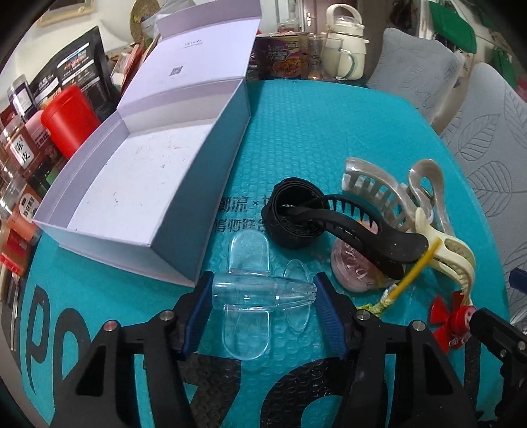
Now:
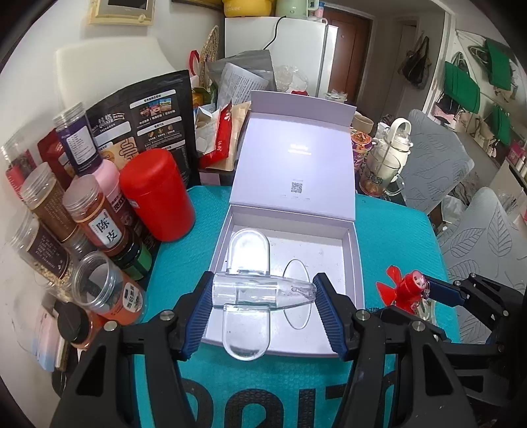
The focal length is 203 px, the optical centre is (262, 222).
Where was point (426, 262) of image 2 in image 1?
[413, 144]
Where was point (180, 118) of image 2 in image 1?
[92, 61]
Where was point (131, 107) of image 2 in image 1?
[58, 67]
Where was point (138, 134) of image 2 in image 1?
[63, 83]
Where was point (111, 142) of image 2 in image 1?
[46, 97]
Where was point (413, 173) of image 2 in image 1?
[399, 87]
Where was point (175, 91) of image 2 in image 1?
[88, 43]
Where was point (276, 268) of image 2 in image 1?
[144, 157]
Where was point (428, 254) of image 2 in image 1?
[415, 136]
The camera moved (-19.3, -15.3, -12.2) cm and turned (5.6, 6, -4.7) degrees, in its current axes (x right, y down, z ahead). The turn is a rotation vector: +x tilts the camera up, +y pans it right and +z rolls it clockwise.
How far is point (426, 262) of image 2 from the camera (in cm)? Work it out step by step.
Match in image 1: (413, 144)
Lens distortion: too large to triangulate
Depth ≈ 33.7 cm
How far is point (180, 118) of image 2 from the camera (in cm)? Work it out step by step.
Match in image 1: (92, 61)
Lens distortion: too large to triangulate
Depth ≈ 31.2 cm
